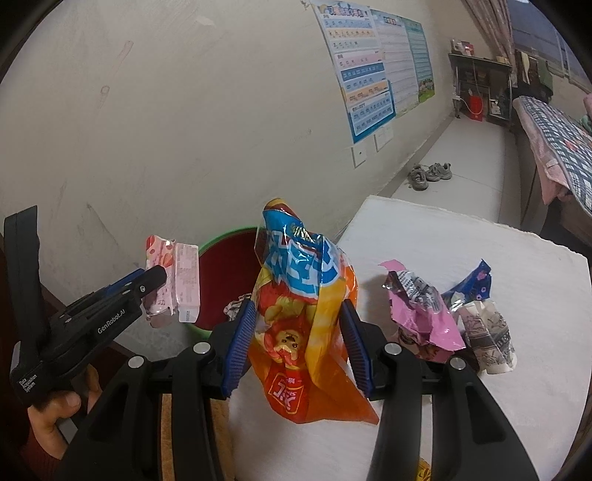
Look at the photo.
From the lens, the spot at (403, 232) is about 357 mm away.
A straight line from the spot at (285, 386) to the spot at (191, 337) would be 624 mm long.
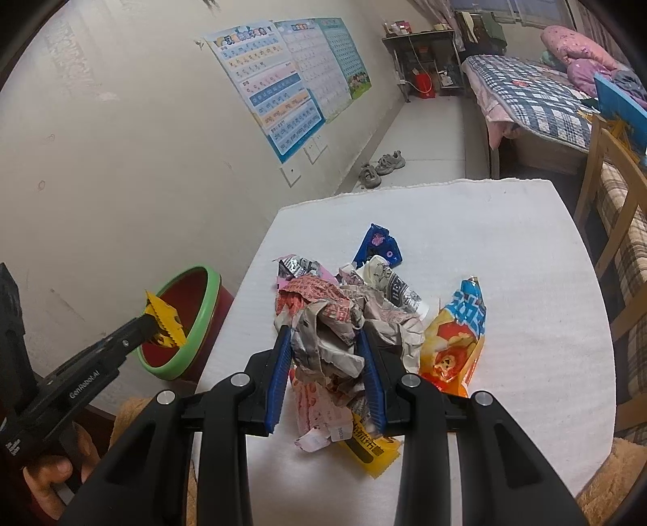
From the lens, the spot at (218, 113) is about 597 mm away.
A straight line from the spot at (354, 340) to the spot at (321, 445) would be 118 mm long.
